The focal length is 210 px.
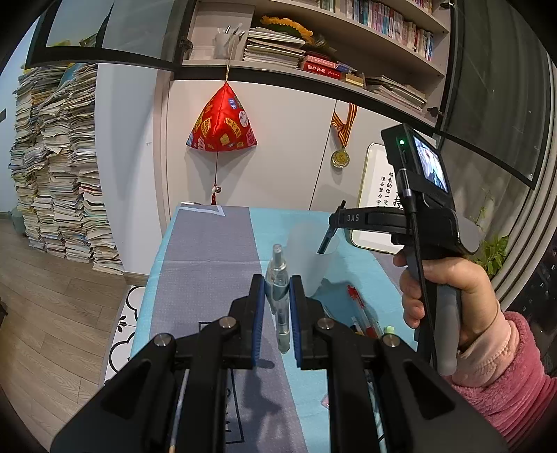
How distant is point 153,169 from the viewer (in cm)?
55.2

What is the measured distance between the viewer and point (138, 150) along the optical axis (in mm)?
506

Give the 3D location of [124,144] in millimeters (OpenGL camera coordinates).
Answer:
(-466, 251, -482)

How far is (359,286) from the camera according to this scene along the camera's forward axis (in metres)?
0.36

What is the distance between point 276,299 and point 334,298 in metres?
0.24

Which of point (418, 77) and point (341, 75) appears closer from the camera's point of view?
point (341, 75)

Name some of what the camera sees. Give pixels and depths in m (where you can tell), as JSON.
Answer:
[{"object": "red pen", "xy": [362, 307], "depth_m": 0.314}, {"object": "bench", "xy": [209, 251], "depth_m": 0.364}, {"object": "frosted cup", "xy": [310, 258], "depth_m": 0.275}, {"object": "pink sleeve", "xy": [505, 369]}, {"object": "clear pen", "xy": [277, 279]}]

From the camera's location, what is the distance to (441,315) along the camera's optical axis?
0.387ft

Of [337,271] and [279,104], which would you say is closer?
[337,271]

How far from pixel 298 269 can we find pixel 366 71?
0.96m

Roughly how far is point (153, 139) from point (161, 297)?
18.78 inches

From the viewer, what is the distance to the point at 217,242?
1.278ft

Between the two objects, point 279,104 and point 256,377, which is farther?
point 279,104

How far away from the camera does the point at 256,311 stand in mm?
88

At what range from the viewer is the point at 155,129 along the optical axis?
1.644 ft

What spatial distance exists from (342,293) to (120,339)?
33.20 inches

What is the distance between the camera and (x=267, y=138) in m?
0.63

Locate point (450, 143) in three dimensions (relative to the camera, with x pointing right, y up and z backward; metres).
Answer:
(0.783, 0.385, -0.688)
